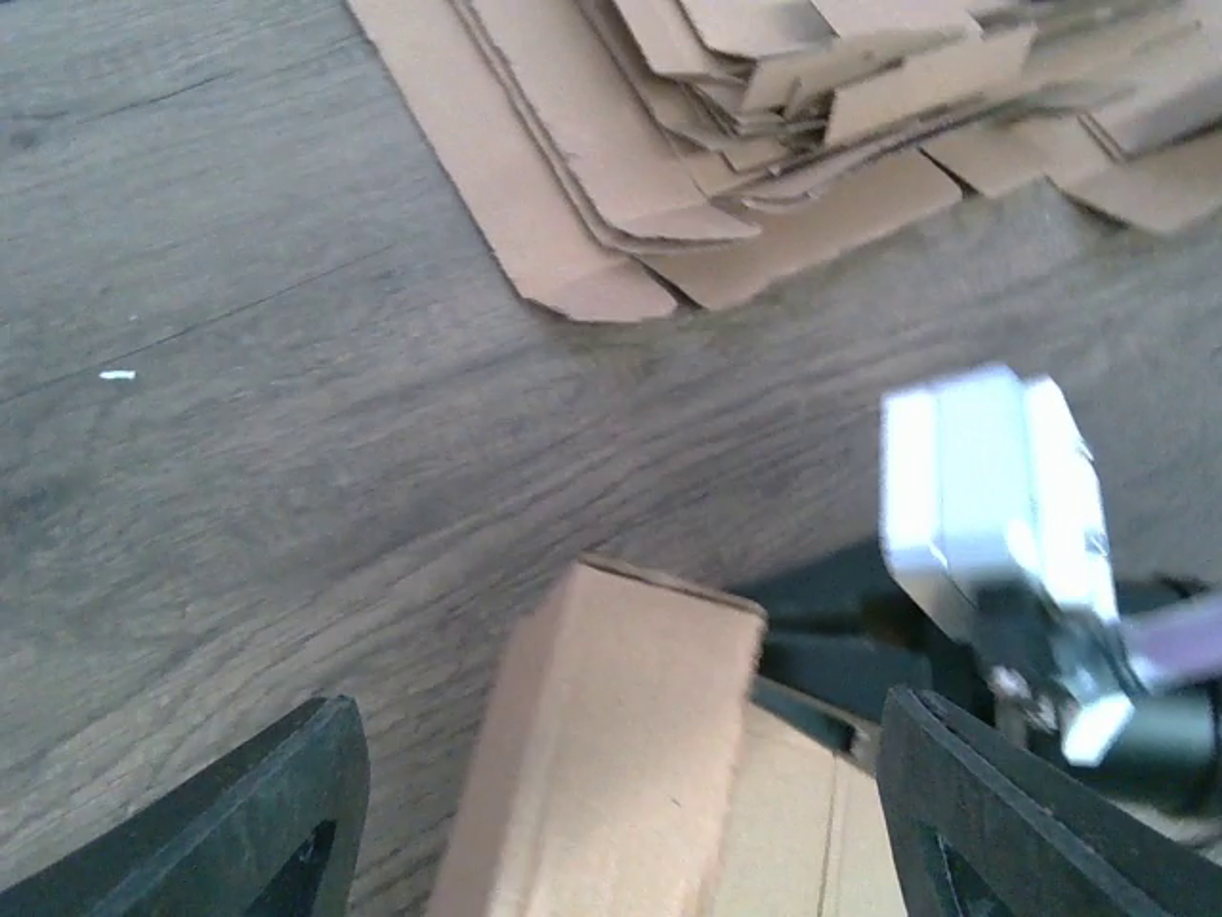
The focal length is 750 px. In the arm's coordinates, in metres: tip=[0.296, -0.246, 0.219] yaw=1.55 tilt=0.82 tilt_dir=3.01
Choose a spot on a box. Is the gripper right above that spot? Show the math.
Box: at (634, 791)
Going straight down, the gripper lands at: (585, 751)
Gap right in the picture ≈ 0.012 m
Gap up in the picture ≈ -0.009 m
Picture right, in the arm's axes = (cos(yaw), sin(yaw)) = (cos(1.55), sin(1.55)) = (0.021, 1.000)
Picture up, in the arm's axes = (-sin(yaw), cos(yaw)) = (-1.000, 0.021)
Move = gap right × picture right + gap up × picture up = 0.012 × (0.021, 1.000) + (-0.009) × (-1.000, 0.021) = (0.009, 0.012) m
Target = tip + move = (0.296, -0.246) + (0.009, 0.012) = (0.305, -0.234) m
Length of the move = √(0.009² + 0.012²) = 0.015 m
Lined up (within 0.02 m)? 0.015 < 0.02, so yes
